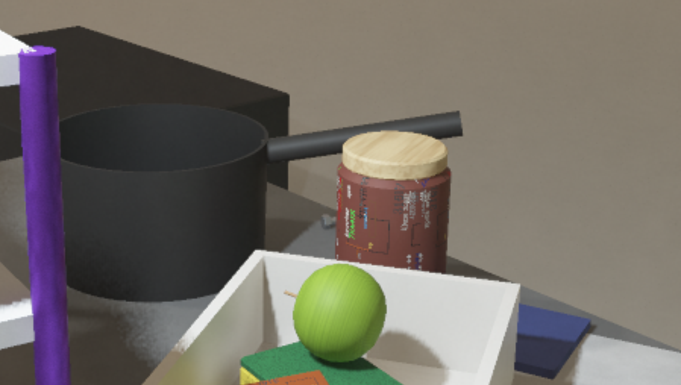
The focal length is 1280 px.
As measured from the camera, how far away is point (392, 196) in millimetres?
977

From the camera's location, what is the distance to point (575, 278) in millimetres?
2686

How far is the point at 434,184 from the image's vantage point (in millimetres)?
987

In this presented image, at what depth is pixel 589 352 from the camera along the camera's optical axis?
1002 millimetres

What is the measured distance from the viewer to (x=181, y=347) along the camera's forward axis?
823 mm

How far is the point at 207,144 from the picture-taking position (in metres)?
1.21

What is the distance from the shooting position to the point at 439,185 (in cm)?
99.0

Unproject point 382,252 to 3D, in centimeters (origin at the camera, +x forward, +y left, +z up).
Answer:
(99.4, -3.3, -4.6)

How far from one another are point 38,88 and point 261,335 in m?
0.41

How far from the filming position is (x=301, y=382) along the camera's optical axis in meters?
0.79

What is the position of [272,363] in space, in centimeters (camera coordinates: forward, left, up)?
(87.8, 4.7, -11.6)

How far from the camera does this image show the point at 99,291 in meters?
1.07

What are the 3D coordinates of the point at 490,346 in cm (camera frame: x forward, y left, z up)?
(84.0, -9.7, -9.9)
